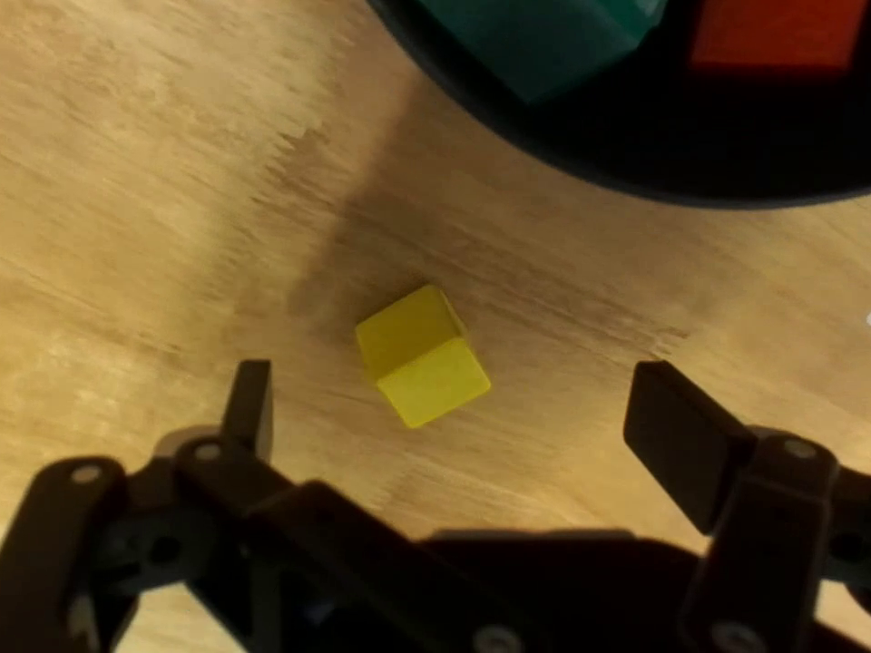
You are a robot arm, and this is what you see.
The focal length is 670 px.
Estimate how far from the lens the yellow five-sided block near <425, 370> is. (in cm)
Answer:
18.6
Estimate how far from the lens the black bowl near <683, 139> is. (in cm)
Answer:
12.8
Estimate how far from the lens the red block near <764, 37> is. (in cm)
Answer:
13.2
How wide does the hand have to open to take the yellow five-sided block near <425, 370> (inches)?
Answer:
1.1
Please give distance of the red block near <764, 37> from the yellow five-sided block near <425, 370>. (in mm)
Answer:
106
